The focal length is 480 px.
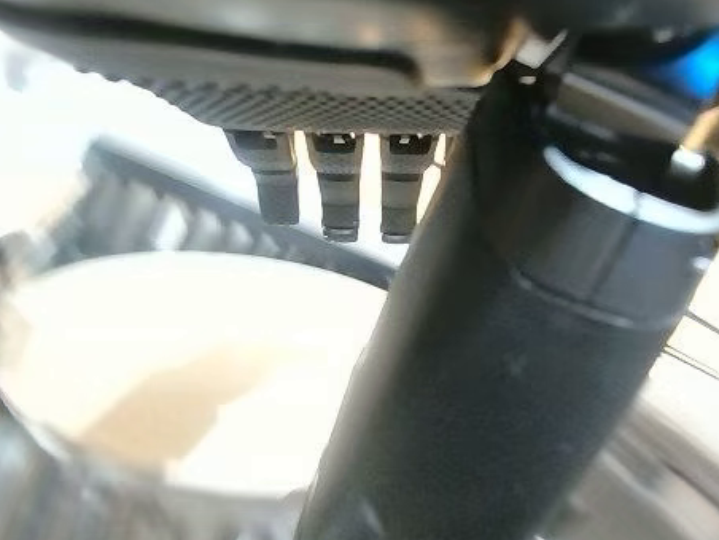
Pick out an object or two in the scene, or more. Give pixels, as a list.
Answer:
- plate [171, 371]

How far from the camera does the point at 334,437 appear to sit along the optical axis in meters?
0.07

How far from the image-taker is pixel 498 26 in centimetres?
4.8

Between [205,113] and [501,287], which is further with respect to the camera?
[205,113]

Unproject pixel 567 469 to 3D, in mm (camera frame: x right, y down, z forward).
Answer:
(26, 25, 60)

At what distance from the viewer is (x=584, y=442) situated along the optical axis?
5.8 cm

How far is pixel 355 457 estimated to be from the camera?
6.9 centimetres

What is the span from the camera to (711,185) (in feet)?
0.16

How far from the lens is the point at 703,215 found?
4.7cm

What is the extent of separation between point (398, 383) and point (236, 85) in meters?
0.04

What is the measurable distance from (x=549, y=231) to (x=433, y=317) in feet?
0.06

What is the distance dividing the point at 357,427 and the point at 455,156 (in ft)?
0.13

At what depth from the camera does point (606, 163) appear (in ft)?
0.16

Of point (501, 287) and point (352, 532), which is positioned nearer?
point (501, 287)

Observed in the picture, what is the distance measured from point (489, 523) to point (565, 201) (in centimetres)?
4.5

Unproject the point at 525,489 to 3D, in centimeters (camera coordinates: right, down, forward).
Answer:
(2.2, 2.9, 6.2)

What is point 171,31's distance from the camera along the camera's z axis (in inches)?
1.97

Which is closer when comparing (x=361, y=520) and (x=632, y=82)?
(x=632, y=82)
